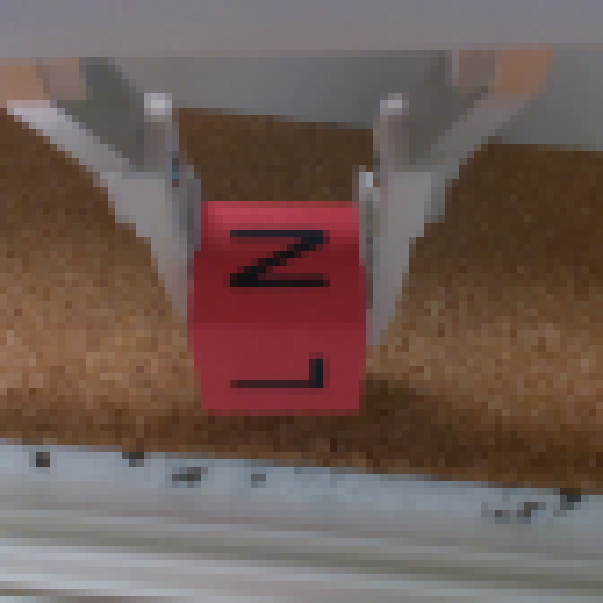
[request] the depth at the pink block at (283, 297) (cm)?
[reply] 16.3 cm
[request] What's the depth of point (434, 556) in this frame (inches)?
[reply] 7.0 in
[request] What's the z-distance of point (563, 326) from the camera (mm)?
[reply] 252 mm
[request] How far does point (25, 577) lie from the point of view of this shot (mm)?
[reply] 160 mm
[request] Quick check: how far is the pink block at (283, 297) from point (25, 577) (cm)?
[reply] 8.0 cm
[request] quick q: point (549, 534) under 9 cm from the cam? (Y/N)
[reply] N
